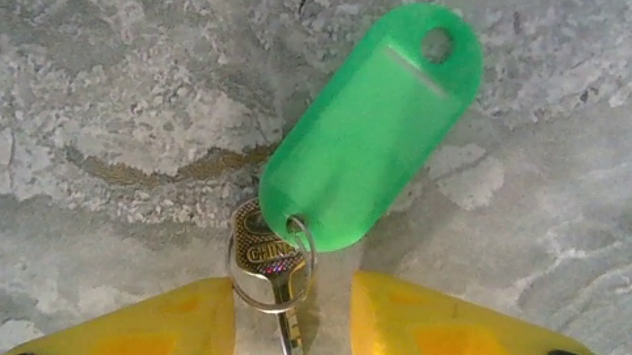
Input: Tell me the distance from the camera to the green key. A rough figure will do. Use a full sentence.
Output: From where the picture was taken, the green key is about 3 in away.
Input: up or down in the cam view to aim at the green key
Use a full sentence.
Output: In the gripper's camera frame, the direction toward the green key is up.
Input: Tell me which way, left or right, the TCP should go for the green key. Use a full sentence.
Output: The lateral correction needed for the green key is to the right.
